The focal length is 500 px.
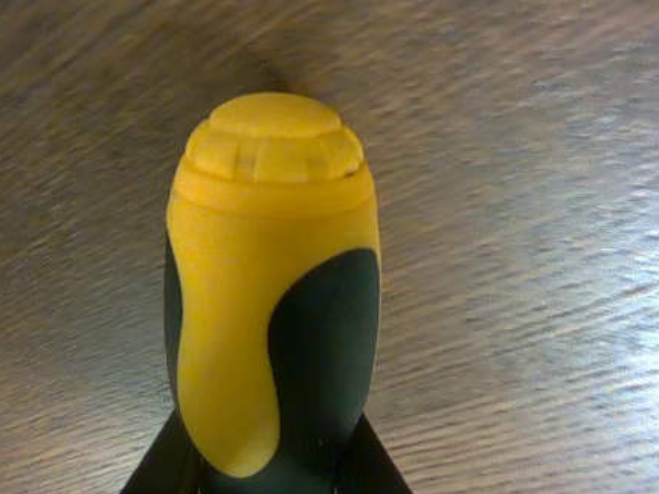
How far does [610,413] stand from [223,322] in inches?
2.85

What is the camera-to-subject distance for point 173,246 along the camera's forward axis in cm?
6.4

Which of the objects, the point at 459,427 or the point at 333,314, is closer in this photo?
the point at 333,314

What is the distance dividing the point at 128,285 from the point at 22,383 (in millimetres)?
41

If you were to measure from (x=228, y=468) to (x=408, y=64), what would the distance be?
0.063 m

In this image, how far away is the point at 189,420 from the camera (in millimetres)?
67

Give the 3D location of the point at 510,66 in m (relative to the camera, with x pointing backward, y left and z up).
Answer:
(-0.073, -0.025, 0.025)

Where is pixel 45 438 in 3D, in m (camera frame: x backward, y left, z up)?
(-0.111, 0.069, -0.046)

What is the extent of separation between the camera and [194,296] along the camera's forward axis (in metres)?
0.062

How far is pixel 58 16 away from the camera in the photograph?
2.91 inches

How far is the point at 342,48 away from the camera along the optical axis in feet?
0.240

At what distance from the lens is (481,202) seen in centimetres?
8.0

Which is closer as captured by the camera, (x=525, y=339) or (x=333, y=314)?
(x=333, y=314)

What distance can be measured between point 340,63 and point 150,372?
0.071 m

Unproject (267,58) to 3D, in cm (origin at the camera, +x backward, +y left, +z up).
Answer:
(-7.4, 0.9, 2.8)

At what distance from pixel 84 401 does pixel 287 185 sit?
8.0 centimetres

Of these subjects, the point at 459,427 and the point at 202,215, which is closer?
the point at 202,215

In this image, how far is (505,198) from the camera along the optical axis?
80 mm

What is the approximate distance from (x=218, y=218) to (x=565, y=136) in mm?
51

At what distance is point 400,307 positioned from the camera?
0.089 m

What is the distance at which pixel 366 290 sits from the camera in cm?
6.8
